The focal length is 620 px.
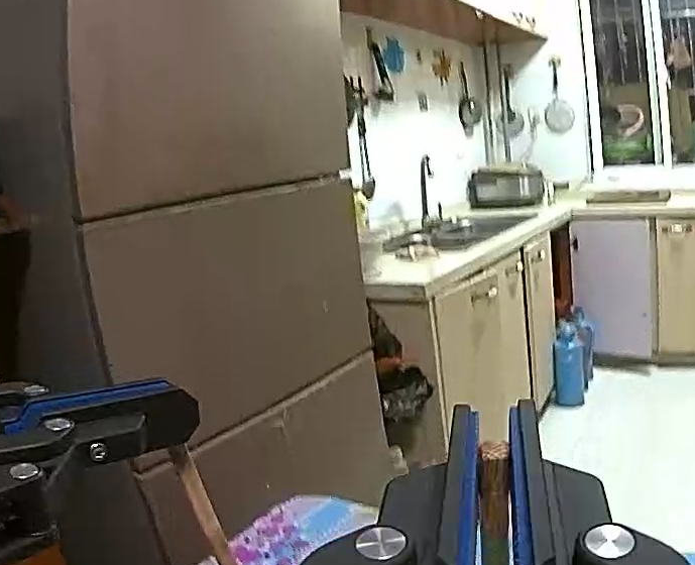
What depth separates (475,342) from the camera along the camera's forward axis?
1824mm

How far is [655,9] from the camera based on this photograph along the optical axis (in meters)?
2.753

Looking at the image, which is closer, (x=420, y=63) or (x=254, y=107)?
(x=254, y=107)

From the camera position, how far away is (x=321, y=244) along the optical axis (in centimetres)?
111.1

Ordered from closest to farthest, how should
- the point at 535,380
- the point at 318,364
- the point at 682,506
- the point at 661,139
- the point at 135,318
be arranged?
the point at 135,318 → the point at 318,364 → the point at 682,506 → the point at 535,380 → the point at 661,139

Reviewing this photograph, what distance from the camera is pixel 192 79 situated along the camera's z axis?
86.1cm

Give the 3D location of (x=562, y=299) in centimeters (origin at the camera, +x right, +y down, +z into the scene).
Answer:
(99.2, 8.2, 276.9)

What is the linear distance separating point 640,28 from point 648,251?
1259mm

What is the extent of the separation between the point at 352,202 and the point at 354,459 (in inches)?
19.51

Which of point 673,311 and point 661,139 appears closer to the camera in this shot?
point 673,311

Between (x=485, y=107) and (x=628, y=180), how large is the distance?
0.861 meters

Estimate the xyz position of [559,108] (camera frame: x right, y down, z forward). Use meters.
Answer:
(1.099, -0.928, 3.068)

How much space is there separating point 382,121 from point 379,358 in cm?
112.0

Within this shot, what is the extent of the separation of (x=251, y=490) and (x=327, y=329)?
1.062 feet

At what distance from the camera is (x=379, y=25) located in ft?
7.834

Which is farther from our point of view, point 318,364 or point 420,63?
point 420,63

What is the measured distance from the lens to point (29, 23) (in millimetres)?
792

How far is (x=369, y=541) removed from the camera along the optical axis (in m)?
0.083

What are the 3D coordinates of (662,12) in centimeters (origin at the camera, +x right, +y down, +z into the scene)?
(159.5, -143.5, 273.9)

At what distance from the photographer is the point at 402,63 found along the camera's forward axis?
8.351ft

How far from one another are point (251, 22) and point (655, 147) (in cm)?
271.6

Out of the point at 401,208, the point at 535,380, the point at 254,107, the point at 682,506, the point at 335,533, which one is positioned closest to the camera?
the point at 335,533

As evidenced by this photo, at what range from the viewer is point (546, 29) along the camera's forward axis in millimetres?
2947
